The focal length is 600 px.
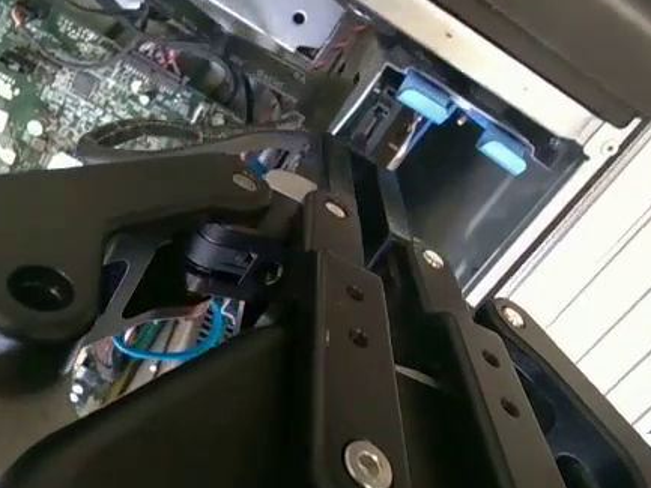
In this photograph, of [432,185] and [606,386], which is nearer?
[432,185]

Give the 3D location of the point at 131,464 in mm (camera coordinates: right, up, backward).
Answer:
(-20, -23, -62)

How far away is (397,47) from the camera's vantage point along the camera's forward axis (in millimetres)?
184

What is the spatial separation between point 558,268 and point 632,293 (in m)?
0.056

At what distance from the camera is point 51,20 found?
30.5 cm

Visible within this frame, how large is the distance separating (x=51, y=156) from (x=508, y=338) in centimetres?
30.5

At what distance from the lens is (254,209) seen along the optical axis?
0.353 ft

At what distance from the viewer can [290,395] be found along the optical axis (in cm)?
7.8

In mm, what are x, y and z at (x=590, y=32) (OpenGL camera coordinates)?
(73, 59, -160)

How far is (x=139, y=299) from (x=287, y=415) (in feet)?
0.136

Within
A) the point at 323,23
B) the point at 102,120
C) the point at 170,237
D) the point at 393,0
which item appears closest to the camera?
the point at 170,237

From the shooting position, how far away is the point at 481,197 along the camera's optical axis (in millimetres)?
242

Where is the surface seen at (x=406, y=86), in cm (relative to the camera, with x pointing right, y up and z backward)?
(2.5, 4.9, -18.0)

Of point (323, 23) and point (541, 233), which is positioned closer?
point (541, 233)

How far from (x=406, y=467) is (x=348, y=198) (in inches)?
2.75

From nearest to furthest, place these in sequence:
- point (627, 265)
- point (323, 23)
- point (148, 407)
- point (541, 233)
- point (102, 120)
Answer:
point (148, 407)
point (541, 233)
point (323, 23)
point (102, 120)
point (627, 265)

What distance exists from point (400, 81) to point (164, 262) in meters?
0.111

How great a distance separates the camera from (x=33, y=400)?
6.8 centimetres

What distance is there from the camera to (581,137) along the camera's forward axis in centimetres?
17.6

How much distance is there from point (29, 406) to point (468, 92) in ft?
0.506

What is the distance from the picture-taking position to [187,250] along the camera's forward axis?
0.351 ft

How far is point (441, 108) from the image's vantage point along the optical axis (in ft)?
0.591

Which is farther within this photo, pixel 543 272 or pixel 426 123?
pixel 543 272
